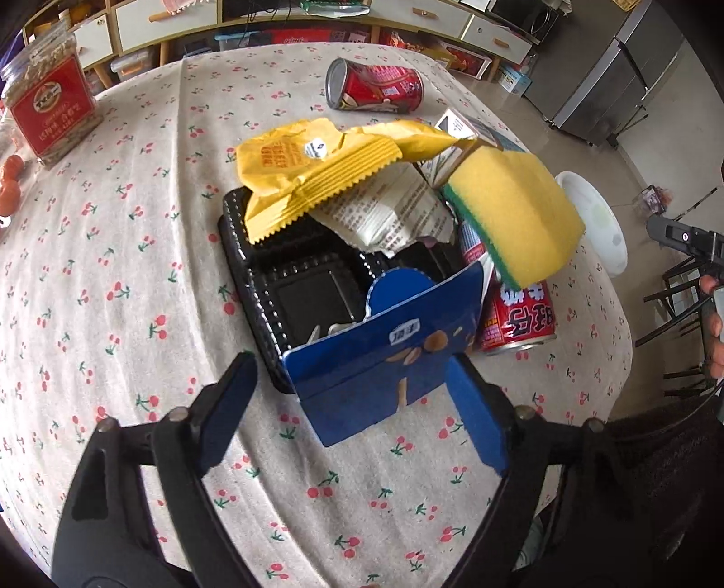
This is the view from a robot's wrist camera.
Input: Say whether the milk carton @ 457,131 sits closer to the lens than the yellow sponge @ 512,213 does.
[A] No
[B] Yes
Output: [A]
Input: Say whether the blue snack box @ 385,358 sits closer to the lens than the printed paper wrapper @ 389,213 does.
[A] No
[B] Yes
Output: [B]
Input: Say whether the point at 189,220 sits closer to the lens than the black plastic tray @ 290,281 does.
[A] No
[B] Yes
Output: [A]
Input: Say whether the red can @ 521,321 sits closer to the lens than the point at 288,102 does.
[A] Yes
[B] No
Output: [A]
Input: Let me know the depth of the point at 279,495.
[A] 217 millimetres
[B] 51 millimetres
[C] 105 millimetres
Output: [C]
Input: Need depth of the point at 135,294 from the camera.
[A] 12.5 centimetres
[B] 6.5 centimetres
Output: [A]
